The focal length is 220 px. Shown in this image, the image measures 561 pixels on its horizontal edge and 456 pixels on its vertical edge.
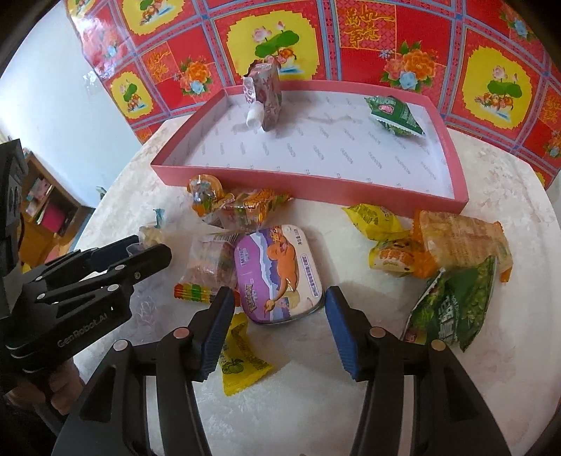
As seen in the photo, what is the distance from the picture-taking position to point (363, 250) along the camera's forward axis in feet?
0.445

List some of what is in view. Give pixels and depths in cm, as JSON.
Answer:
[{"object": "purple tin", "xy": [279, 272], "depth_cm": 12.2}]

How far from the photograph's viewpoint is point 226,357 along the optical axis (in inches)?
3.95

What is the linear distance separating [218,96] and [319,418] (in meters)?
0.359

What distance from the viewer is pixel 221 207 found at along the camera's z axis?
0.135 meters

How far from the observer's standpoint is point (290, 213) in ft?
0.528

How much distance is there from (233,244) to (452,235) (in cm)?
14.2

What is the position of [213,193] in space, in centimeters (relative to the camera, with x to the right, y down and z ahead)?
(-5.3, -3.3, 16.2)

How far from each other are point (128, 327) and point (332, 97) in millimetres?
329

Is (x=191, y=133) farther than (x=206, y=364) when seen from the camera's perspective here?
Yes

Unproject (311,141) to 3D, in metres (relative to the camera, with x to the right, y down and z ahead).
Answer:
(0.030, -0.092, 0.197)

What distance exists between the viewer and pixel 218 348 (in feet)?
0.263

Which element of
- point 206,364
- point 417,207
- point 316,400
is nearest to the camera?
point 206,364

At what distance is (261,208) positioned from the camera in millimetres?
129

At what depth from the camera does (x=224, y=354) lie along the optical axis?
101mm

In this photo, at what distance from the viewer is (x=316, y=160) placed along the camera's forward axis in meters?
0.183

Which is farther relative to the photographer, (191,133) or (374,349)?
(191,133)

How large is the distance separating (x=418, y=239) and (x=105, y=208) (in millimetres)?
339
